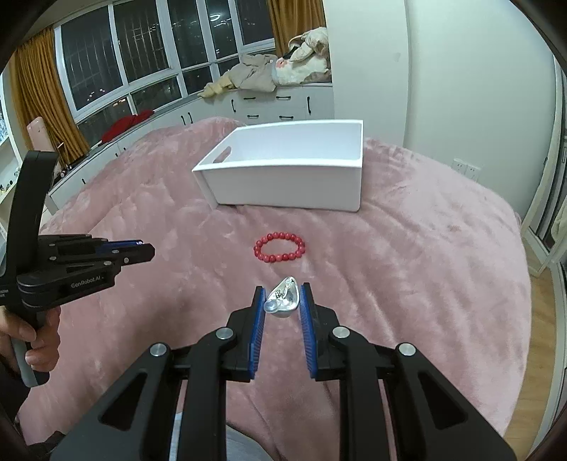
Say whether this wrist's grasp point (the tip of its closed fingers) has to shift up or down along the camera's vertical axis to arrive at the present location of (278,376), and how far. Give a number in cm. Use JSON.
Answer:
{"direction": "down", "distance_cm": 11.5}

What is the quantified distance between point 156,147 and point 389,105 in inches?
39.33

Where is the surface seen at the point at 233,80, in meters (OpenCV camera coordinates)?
(-0.418, -1.290, 1.447)

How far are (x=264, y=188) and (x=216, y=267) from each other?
152 millimetres

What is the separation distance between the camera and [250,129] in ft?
1.471

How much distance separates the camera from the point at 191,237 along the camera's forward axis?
37.1 centimetres

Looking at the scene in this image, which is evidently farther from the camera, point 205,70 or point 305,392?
point 205,70

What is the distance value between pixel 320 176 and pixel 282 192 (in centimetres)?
7.5

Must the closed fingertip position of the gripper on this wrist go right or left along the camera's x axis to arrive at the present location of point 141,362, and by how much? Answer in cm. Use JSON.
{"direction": "left", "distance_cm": 4.8}

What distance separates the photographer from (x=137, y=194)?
480 millimetres

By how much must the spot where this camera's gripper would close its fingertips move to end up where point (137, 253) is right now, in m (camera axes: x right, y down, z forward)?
(-0.140, -0.019, 0.044)

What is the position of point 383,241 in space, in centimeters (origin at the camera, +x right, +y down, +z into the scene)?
(14.4, 0.9, 28.8)

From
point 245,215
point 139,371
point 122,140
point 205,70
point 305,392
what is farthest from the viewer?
point 205,70

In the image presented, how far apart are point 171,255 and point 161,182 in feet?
0.868

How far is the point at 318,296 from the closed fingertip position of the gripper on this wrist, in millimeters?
139

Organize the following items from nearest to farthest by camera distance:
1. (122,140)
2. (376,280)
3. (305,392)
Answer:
(305,392), (376,280), (122,140)

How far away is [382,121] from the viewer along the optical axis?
2.852ft

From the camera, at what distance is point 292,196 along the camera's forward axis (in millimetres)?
357

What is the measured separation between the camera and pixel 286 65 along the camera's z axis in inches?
46.35

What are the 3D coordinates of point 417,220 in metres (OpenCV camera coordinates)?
(0.218, -0.024, 0.305)

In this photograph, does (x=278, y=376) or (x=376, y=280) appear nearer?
(x=278, y=376)

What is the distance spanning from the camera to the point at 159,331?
24.7 centimetres

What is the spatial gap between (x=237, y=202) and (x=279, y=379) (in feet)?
1.048

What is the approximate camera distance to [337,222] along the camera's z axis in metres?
0.330

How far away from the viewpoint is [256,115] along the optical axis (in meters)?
1.671

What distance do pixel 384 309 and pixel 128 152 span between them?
129.0cm
